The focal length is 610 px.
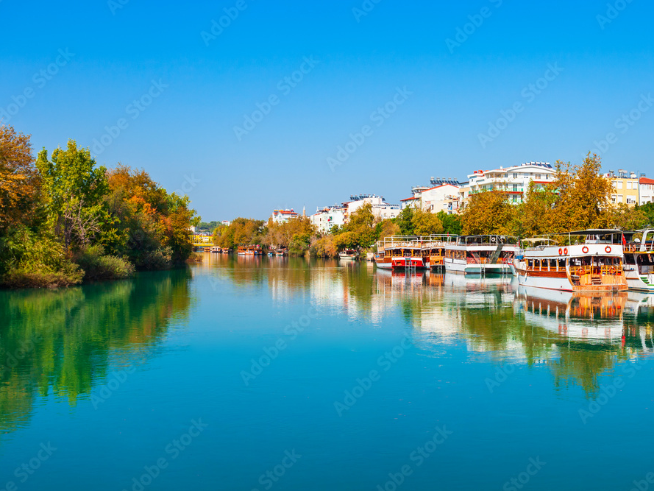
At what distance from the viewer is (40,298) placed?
125 feet

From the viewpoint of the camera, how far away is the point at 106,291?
147 feet

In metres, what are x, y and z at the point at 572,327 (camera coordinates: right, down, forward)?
(10.81, 3.60, 27.06)

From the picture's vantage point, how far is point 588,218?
172ft

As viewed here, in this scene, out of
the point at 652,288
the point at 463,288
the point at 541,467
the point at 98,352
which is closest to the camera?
the point at 541,467

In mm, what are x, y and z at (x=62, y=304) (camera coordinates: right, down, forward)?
(-15461, 3446, 35570)

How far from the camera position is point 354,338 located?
80.9 feet

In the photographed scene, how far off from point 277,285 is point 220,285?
536cm

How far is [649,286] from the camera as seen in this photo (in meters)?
40.5

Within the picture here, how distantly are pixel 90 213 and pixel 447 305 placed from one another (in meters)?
32.5

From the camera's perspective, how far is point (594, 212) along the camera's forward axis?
52.4m

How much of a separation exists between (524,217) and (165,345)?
53.5 m

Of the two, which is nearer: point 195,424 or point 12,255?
point 195,424

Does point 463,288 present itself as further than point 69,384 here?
Yes

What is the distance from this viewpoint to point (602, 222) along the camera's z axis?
5180 centimetres

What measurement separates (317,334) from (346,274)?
143ft

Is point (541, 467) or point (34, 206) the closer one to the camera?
point (541, 467)

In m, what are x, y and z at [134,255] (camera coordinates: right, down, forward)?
(-21.40, 1.07, 67.83)

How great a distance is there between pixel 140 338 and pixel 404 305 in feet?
54.8

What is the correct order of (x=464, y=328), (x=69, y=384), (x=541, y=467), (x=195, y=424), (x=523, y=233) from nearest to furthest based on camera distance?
(x=541, y=467), (x=195, y=424), (x=69, y=384), (x=464, y=328), (x=523, y=233)

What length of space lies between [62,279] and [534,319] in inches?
1316

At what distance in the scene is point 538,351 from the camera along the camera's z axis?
21.7m

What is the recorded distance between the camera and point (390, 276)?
6591cm
